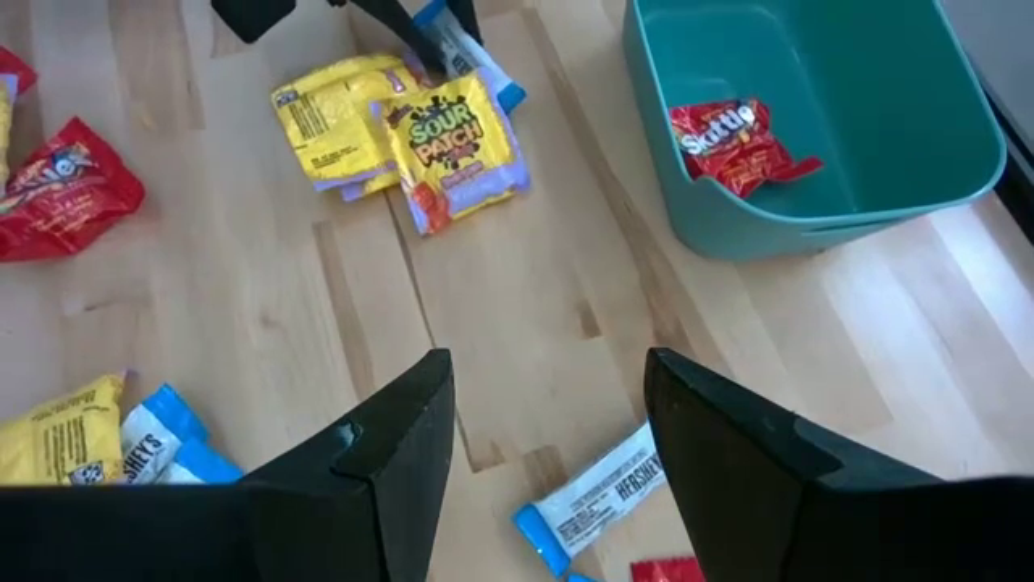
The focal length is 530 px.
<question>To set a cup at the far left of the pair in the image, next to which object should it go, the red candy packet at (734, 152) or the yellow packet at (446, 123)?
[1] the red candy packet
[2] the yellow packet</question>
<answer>[2]</answer>
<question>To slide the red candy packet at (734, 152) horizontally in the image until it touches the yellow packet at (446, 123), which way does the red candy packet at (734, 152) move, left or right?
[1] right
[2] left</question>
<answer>[2]</answer>
